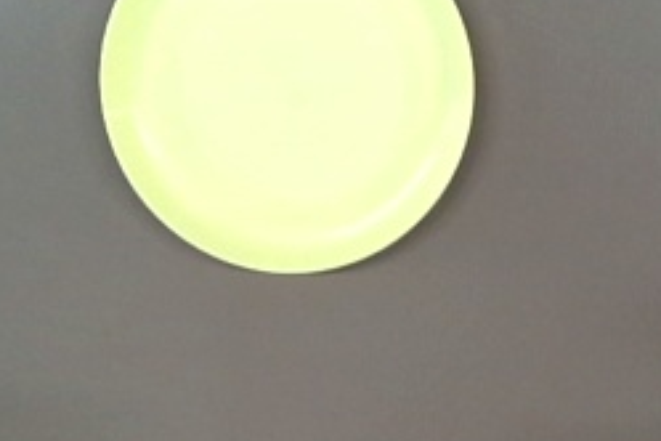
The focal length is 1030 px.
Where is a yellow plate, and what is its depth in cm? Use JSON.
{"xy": [288, 73], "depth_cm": 51.2}
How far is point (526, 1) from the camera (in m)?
0.505
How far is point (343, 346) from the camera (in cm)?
55.0
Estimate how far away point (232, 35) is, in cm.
50.7
